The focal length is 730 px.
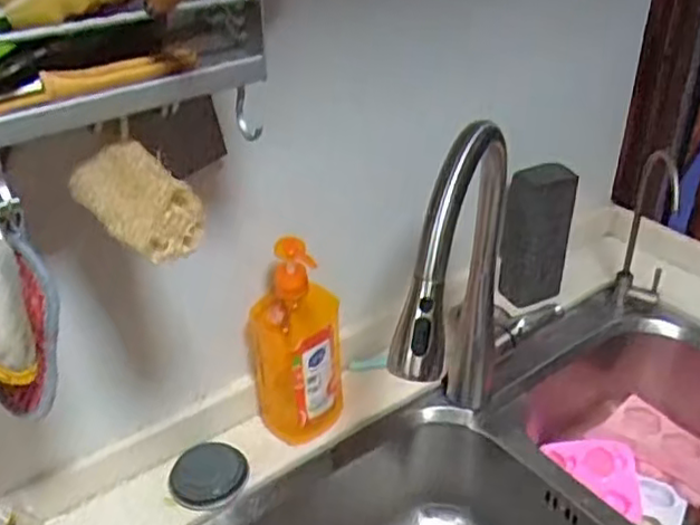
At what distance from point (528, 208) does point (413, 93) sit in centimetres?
23.8

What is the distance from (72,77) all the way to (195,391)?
1.449 feet

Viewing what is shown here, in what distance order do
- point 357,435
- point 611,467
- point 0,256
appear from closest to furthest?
point 0,256 < point 357,435 < point 611,467

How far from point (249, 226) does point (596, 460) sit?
0.588m

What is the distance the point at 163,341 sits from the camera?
0.802 meters

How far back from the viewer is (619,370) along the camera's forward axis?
113.3 cm

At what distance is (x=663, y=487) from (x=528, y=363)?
247 millimetres

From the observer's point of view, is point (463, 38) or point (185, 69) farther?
point (463, 38)

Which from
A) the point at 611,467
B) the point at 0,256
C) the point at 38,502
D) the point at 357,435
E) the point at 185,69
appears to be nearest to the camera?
the point at 0,256

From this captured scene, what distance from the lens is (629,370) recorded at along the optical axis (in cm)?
112.3

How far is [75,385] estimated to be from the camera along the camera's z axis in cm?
77.0

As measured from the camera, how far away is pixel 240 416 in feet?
2.826

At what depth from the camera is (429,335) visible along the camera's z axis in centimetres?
59.5

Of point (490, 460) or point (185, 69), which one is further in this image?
point (490, 460)

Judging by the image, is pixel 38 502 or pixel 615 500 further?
pixel 615 500

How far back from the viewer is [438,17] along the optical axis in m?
0.723

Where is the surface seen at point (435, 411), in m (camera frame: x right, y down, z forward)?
(0.110, 0.190, 0.925)

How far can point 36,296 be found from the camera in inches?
19.37

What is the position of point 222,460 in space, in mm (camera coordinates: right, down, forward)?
(-142, 221, 810)

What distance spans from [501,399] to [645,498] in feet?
0.805

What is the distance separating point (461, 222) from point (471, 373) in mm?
215

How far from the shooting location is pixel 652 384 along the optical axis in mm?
1106

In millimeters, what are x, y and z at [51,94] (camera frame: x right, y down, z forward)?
(-195, -110, 476)
